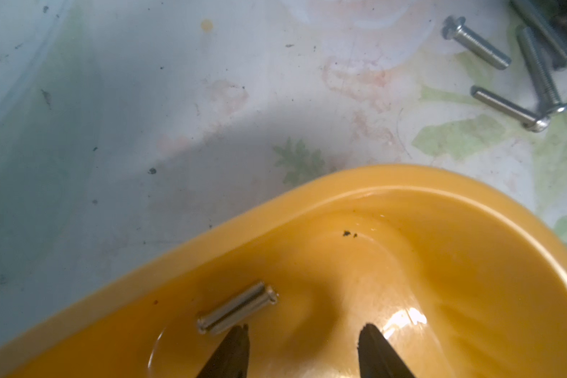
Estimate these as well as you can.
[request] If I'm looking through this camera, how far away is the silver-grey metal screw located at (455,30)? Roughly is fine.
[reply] 12 centimetres
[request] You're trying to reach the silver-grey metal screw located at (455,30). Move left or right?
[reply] right
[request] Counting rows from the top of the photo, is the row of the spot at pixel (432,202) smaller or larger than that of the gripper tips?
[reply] smaller
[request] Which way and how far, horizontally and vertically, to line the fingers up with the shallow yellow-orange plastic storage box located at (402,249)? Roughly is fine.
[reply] 5 centimetres right; 2 centimetres up
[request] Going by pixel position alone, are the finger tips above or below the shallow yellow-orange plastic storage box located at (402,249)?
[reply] below
